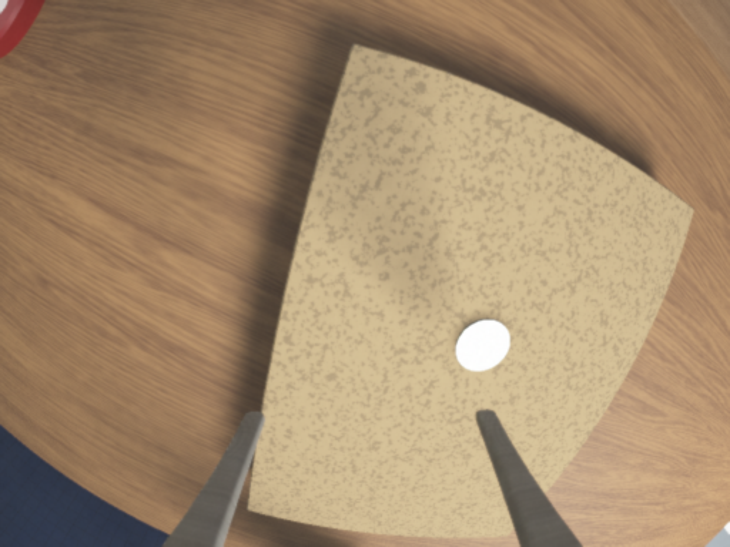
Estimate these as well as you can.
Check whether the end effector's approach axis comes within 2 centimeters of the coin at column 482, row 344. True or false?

False

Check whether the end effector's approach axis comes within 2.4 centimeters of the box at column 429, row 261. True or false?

False

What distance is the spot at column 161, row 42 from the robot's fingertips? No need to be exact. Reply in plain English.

Straight-line range from the fingertips to the spot at column 161, row 42: 19 centimeters.

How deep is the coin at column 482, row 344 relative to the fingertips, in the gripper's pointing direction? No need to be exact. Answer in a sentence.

Along the gripper's pointing direction, the coin at column 482, row 344 lies ahead of the fingertips by 3 centimeters.

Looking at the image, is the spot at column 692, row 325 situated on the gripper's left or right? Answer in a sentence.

From the hand's current position, the spot at column 692, row 325 is to the right.

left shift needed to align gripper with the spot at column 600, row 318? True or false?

False

